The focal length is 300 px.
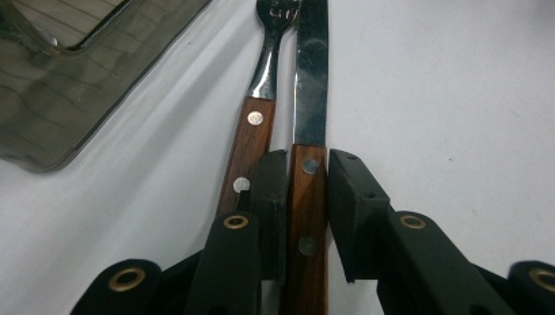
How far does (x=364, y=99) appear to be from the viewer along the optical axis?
0.13 m

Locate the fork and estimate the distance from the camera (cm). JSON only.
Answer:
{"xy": [262, 68], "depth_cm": 13.0}

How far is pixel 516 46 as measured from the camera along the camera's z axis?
14.1 centimetres

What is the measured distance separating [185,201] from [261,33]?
8.6 centimetres

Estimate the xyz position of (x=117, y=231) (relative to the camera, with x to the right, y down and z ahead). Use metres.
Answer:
(-0.057, 0.026, 0.105)

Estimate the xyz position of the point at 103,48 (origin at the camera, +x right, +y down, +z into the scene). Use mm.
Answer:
(-61, -38, 103)

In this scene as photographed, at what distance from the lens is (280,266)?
7.6cm

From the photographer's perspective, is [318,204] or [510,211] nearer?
[318,204]

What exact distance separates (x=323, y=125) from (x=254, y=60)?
5.1 centimetres

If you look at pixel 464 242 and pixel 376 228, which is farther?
pixel 464 242

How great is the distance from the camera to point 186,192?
11.1 centimetres

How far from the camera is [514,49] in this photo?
14.1cm

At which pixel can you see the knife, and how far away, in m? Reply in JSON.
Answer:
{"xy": [312, 75], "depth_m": 0.124}

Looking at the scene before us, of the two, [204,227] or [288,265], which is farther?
[204,227]

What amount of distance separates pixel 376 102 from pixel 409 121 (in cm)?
1.6

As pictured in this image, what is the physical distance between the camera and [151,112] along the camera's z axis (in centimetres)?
12.3

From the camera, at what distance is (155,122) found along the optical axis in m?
0.12

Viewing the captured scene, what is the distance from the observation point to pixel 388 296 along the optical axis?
0.07 metres

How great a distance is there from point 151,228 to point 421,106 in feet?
0.39
